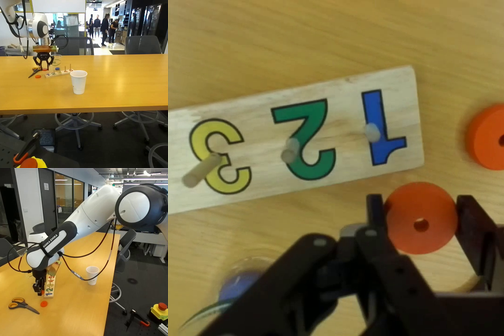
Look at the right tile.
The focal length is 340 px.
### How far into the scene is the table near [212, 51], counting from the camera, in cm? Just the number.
17.4

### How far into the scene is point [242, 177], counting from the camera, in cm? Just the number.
19.0

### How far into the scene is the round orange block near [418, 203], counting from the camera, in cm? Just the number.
15.2

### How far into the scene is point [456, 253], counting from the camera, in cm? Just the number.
21.6

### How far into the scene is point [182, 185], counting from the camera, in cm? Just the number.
19.1

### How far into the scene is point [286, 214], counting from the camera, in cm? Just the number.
20.8

